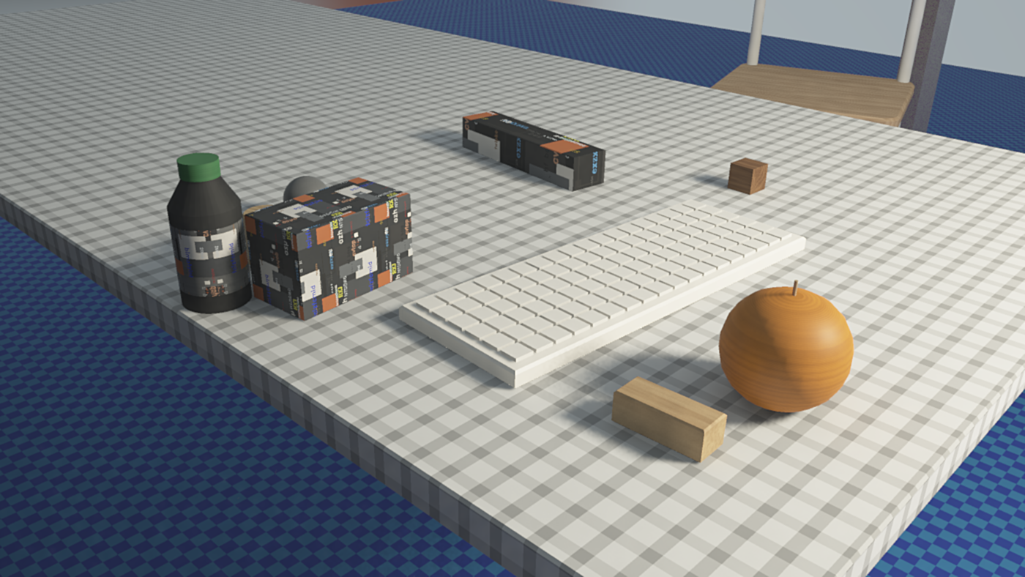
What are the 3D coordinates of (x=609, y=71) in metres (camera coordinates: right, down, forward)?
(0.157, -0.350, 1.474)

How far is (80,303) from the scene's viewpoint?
212.9 cm

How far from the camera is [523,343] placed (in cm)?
63.6

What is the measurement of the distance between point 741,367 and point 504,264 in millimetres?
279

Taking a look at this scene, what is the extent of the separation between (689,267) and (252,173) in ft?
1.66

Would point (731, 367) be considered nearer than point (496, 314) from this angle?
Yes

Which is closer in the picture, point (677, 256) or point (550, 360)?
point (550, 360)

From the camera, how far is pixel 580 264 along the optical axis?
0.76 metres

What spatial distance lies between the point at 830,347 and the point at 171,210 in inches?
18.49

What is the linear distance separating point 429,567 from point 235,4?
1.30 m

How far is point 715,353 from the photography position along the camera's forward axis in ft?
2.17

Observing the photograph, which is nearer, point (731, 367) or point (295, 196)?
point (731, 367)

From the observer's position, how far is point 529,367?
61.5cm

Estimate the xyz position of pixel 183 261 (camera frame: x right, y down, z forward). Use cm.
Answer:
(-24.8, -2.1, 68.7)

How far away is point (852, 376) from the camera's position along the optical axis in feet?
2.09

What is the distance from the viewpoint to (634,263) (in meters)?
0.76

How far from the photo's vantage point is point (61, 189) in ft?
3.10
